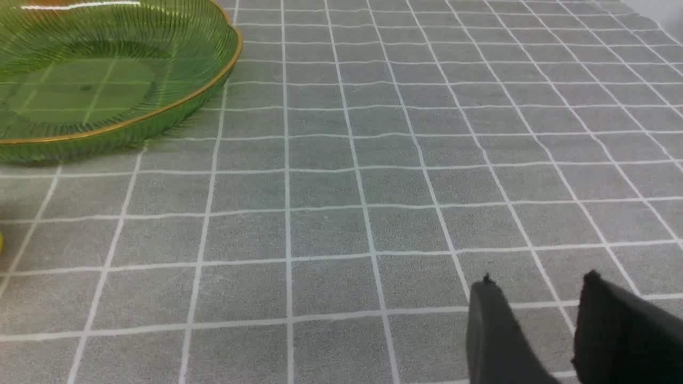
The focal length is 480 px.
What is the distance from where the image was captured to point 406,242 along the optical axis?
288 millimetres

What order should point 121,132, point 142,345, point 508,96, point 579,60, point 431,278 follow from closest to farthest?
point 142,345, point 431,278, point 121,132, point 508,96, point 579,60

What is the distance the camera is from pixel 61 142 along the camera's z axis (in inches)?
11.67

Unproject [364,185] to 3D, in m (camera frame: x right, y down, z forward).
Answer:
(0.008, -0.010, 0.323)

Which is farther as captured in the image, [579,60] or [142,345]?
[579,60]

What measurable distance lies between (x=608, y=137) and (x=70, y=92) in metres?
0.42

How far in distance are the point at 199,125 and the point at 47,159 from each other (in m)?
0.10

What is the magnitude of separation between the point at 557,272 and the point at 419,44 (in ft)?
0.95

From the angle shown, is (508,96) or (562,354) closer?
(562,354)

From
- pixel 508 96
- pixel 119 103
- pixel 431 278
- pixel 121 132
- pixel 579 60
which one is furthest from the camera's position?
pixel 579 60

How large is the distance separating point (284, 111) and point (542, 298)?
0.23 m

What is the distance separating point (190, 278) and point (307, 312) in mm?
67

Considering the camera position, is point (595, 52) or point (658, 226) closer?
point (658, 226)

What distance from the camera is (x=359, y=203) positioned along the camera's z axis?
310 mm

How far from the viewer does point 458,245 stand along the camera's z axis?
28.8 cm

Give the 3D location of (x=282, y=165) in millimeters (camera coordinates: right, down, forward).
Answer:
(-48, -25, 334)

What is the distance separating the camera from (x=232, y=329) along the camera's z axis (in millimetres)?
240

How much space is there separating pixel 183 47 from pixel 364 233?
0.26m

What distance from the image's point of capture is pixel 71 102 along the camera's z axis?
14.67 inches

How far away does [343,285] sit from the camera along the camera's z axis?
10.33 inches

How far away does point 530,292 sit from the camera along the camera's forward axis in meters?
0.27

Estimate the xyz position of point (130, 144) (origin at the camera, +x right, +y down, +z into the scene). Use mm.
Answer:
(-154, -40, 339)

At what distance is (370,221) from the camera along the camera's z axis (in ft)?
0.98
